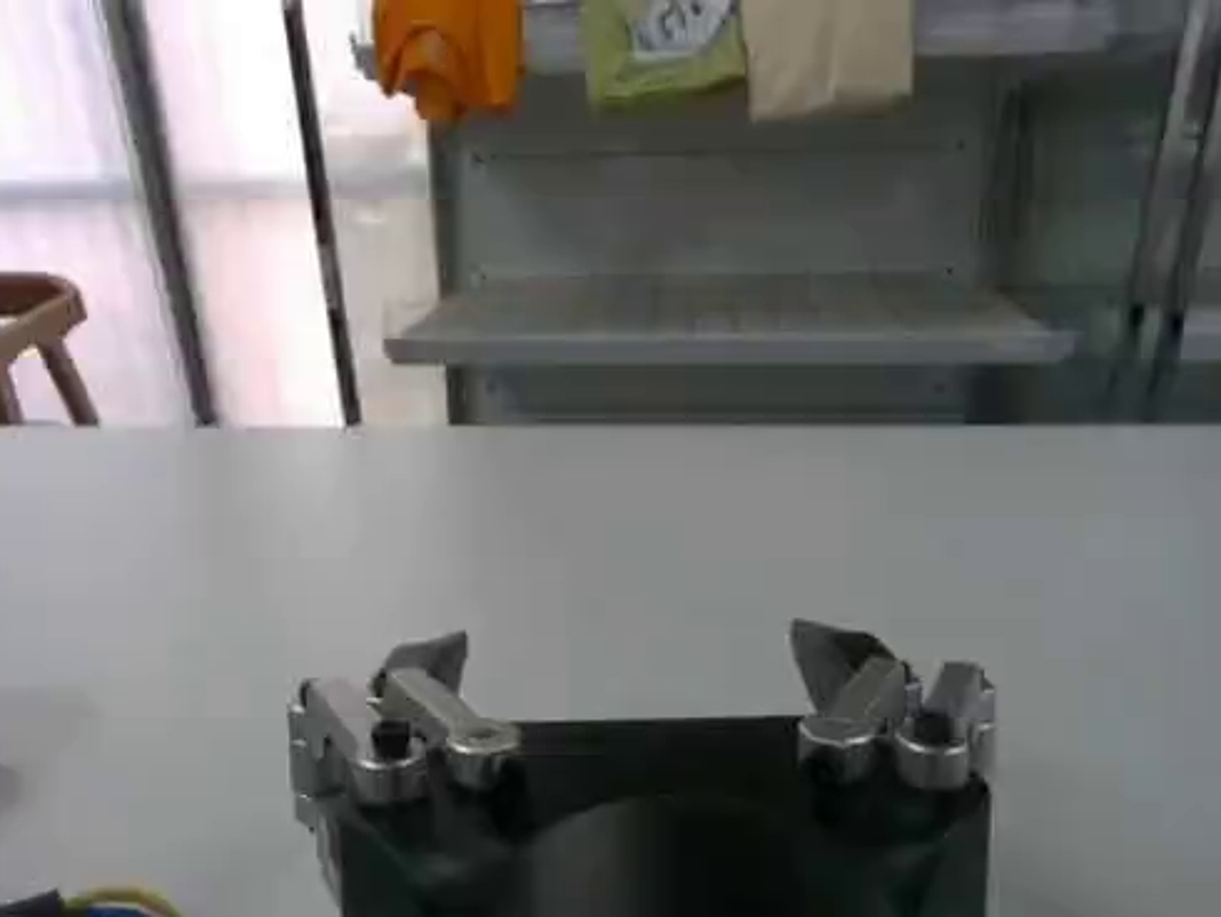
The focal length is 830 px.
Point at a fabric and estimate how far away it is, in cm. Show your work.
Location: (831, 46)
Endpoints: (748, 59), (910, 59)
Size in the image = 910 - 748 = 162 px
True size: about 18.5 cm
Distance = focal length * true size / size in the image = 830 * 18.5 / 162 = 94.8 cm
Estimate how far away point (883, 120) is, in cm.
129.0
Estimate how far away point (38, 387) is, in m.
1.896
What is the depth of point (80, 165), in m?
1.739
